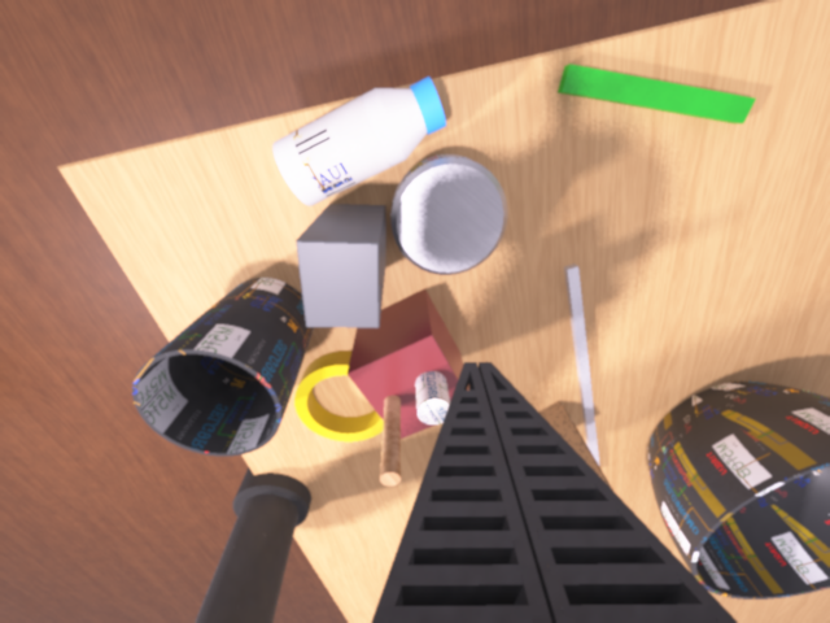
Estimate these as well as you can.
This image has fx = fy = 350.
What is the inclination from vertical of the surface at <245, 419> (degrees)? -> 2
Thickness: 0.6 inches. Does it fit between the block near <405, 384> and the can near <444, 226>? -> Yes
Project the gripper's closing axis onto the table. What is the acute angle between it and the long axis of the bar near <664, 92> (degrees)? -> 8
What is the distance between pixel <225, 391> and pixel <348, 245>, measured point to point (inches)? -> 7.0
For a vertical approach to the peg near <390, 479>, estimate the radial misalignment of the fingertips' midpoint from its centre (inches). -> 4.4
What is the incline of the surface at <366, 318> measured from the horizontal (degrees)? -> 0
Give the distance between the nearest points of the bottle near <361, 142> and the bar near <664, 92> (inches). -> 3.3
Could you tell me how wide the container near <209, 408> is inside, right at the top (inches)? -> 3.2
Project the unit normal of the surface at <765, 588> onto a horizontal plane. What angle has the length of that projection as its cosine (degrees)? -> 1
